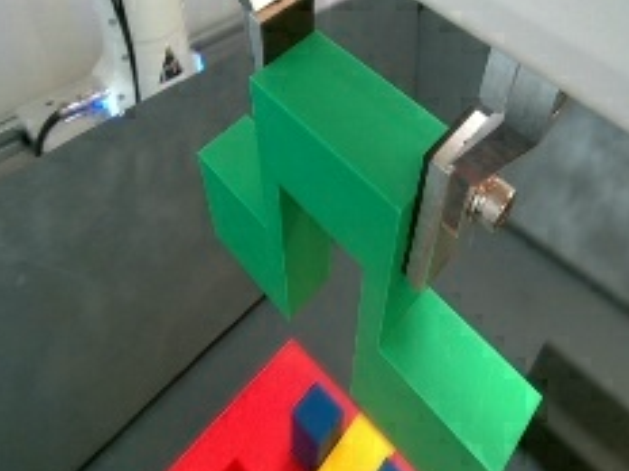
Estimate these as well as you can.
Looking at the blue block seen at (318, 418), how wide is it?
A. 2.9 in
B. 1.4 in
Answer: B
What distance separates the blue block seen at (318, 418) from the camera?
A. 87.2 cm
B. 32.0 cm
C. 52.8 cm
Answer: B
